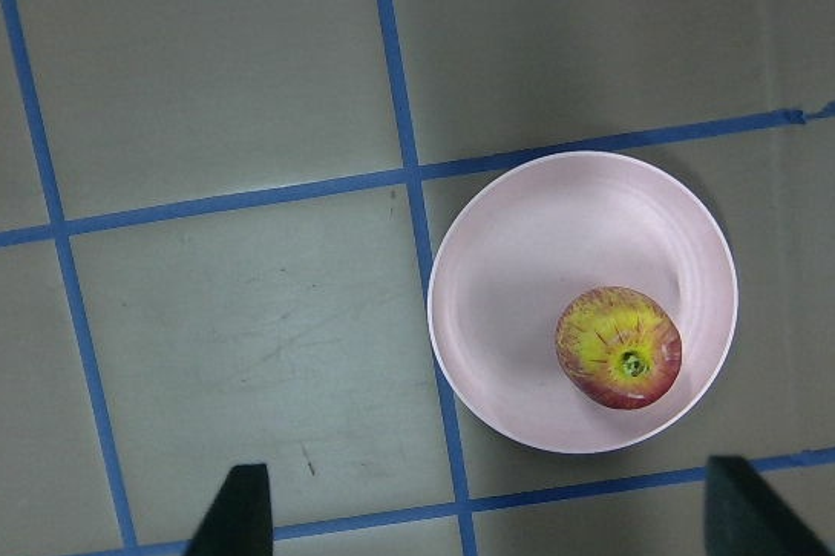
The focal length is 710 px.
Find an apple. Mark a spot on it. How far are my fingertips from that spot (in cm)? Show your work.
Where the fingertips would meet: at (481, 477), depth ≈ 16.0 cm
Apple: at (618, 346), depth ≈ 41.2 cm
Forward = object depth − fingertip depth = 41.2 − 16.0 = 25.2 cm
Right of the fingertips ≈ 9.8 cm
Down from the fingertips ≈ 1.6 cm
Straight-line distance = √(forward² + right² + down²) = √(25.2² + 9.8² + 1.6²) = 27.1 cm
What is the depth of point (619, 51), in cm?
46.0
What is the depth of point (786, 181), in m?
0.470
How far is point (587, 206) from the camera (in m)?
0.470
